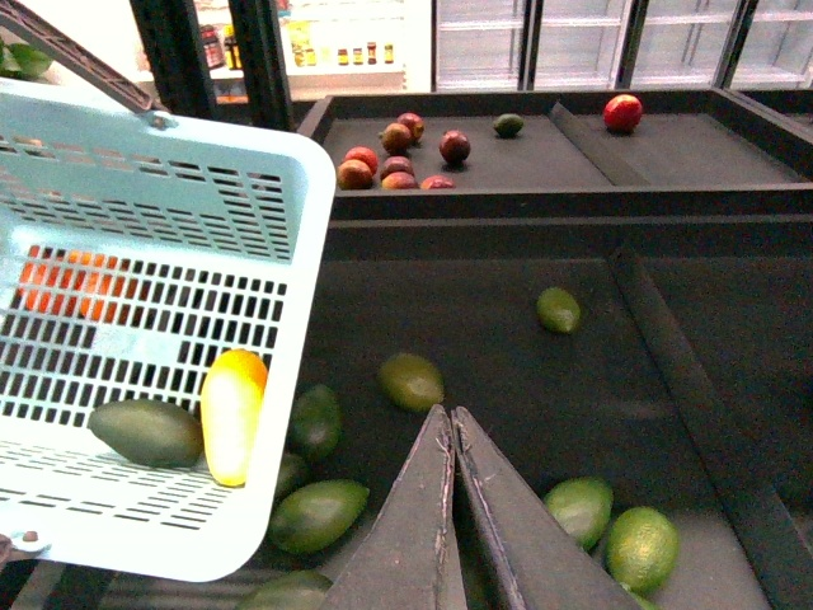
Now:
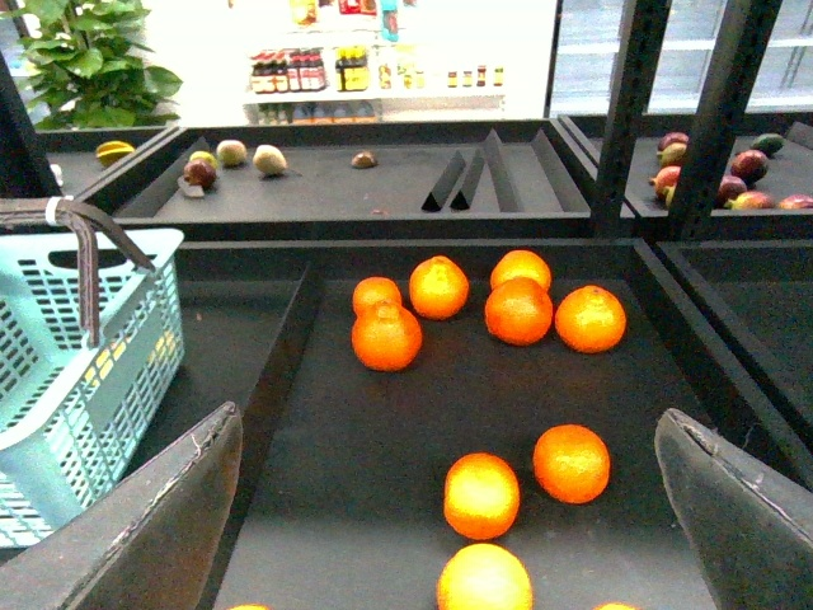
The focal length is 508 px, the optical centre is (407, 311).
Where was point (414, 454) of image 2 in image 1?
hidden
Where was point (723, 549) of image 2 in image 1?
on the gripper
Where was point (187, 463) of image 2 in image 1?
on the gripper
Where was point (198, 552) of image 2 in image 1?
on the gripper
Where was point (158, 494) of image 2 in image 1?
on the gripper
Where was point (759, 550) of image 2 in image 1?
on the gripper
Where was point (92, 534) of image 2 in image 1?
on the gripper
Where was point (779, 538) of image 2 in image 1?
on the gripper
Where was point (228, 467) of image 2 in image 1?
on the gripper
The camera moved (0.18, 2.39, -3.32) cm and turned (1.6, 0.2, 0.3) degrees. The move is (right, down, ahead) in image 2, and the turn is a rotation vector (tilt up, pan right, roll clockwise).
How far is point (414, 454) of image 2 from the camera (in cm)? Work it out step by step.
Match in image 1: hidden, so can't triangulate
Depth by eye ≈ 60.1 cm
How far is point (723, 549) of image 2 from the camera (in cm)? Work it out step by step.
Match in image 1: it moves with the camera, so can't triangulate
Depth by eye ≈ 8.2 cm
